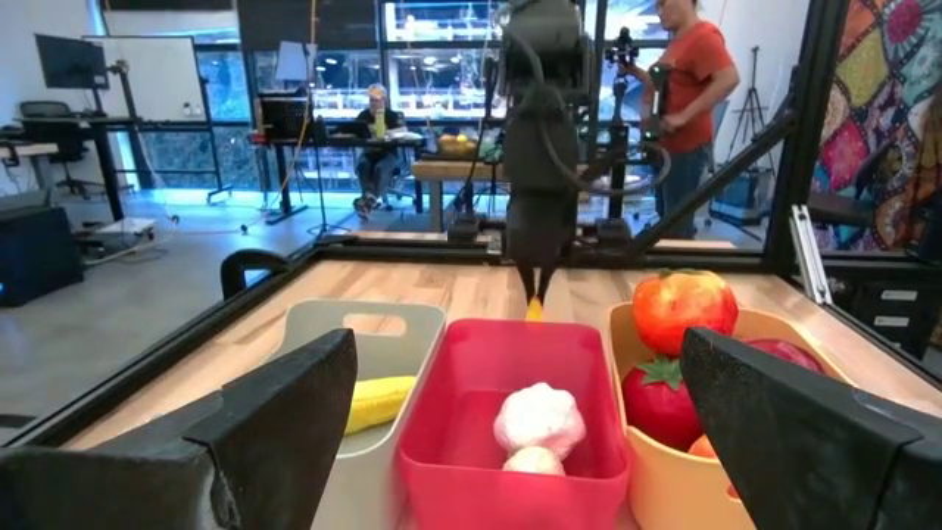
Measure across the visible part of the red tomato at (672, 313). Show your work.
Actual size ≈ 7.1 cm
Edges: (637, 326), (732, 291)
Apparent size = √((732 - 637)² + (326 - 291)²) = 101 px
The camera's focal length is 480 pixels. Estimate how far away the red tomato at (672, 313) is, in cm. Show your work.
Distance from the camera = focal length · actual size / apparent size = 480 · 7.1 / 101 = 33.7 cm
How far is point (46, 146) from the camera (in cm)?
281.3
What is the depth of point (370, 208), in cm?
409.4
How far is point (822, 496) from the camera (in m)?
0.069
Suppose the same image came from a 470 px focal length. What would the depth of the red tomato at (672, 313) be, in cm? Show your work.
Distance from the camera = focal length · actual size / apparent size = 470 · 7.1 / 101 = 33.0 cm
